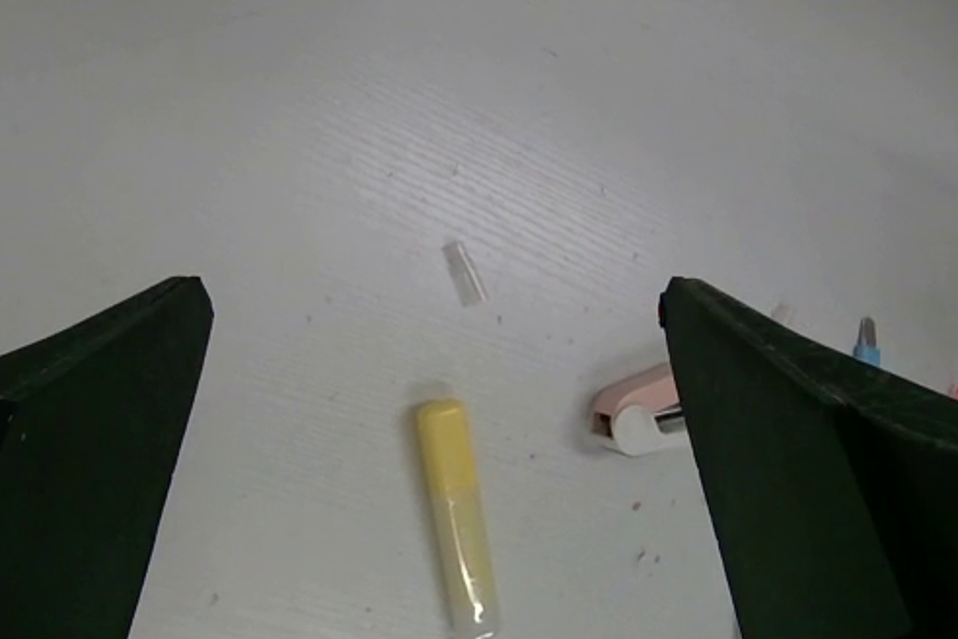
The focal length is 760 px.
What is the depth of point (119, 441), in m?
0.112
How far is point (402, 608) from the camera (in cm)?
36.2
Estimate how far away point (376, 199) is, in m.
0.374
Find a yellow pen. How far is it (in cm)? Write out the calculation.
Pixel: (448, 460)
Edges: (435, 525), (481, 517)
Size in pixels = √((481 - 435)² + (525 - 517)²) = 47 px
Physical size ≈ 2.3 cm
Depth = focal length × physical size / size in pixels = 760 × 2.3 / 47 = 37.2 cm
